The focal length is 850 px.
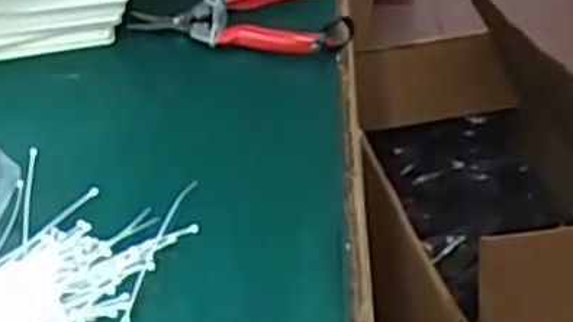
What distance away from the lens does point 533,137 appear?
55.13 inches

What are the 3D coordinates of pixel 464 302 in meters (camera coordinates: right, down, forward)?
(0.272, 0.216, 1.313)

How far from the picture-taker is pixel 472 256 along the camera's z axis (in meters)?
1.309

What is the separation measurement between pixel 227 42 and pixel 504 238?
461mm

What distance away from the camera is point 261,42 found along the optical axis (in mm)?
657

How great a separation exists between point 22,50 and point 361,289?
0.334 m

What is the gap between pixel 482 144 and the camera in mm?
1507

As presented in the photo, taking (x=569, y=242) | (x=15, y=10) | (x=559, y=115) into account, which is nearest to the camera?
(x=15, y=10)

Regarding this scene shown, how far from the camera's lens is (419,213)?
1.401 m

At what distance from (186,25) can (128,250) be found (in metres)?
0.229

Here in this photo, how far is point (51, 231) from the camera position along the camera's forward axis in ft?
1.705

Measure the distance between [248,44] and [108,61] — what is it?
11.2 cm

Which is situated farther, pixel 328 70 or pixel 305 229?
pixel 328 70

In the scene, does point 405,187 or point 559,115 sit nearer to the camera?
point 559,115

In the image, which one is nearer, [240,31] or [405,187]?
[240,31]

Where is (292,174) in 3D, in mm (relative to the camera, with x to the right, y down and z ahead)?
(4, 10, 597)

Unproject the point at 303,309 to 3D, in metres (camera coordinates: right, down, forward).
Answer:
(0.010, 0.088, 0.504)

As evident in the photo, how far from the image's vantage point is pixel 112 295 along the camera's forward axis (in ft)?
1.607

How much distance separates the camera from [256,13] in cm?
70.9

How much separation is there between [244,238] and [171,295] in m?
0.067

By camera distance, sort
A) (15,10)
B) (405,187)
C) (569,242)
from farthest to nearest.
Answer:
1. (405,187)
2. (569,242)
3. (15,10)

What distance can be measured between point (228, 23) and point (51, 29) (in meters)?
0.138

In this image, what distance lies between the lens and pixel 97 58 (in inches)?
26.03
